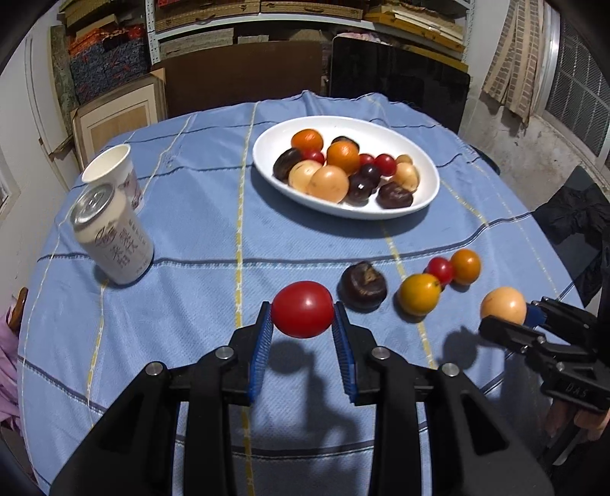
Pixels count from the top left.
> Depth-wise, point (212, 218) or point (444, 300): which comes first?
point (444, 300)
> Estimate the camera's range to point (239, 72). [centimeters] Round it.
91 cm
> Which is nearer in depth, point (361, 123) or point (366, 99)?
point (361, 123)
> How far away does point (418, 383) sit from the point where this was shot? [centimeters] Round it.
6 cm
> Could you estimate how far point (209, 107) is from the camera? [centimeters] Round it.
100 cm
